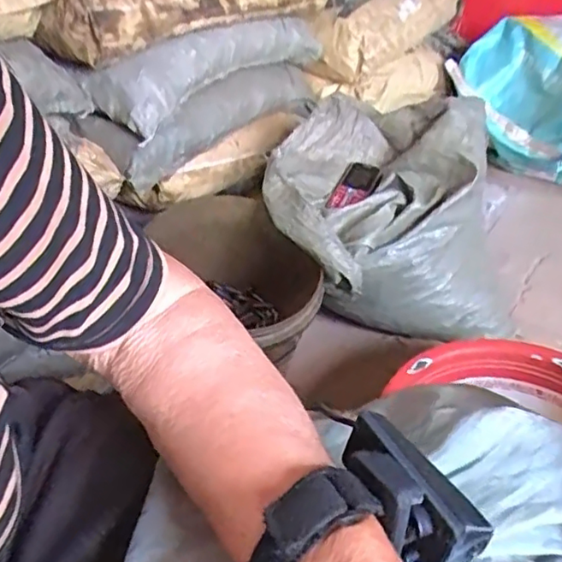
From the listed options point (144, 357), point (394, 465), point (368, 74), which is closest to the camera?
point (394, 465)

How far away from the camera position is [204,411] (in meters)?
0.280

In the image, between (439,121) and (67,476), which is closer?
(67,476)

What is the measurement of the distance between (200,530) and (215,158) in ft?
2.650

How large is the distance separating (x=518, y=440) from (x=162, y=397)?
19.3 centimetres

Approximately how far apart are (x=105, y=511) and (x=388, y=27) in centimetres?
107.4

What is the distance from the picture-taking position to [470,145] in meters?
0.863

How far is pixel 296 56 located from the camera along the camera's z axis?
1149 mm

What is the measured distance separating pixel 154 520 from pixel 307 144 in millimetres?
736

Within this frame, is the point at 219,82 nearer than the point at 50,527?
No

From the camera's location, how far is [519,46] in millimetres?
1329

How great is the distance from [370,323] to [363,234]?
0.253 m

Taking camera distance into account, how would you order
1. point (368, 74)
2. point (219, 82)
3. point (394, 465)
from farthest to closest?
point (368, 74) → point (219, 82) → point (394, 465)

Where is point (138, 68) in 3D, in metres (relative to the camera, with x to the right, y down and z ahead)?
(-0.208, -0.310, 0.871)

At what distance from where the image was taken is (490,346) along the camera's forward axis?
906 millimetres

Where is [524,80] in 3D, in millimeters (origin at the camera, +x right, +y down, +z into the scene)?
(522, -429, 1278)

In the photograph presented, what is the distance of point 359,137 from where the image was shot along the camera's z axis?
972 millimetres

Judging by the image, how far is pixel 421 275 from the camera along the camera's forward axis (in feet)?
3.016

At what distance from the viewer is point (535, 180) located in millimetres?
1447

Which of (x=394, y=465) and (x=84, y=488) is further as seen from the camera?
(x=84, y=488)

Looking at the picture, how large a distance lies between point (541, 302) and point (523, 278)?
6.2 centimetres

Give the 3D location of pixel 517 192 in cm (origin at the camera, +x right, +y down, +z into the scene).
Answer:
(55.7, -21.0, 140.8)

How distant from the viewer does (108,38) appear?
0.796m
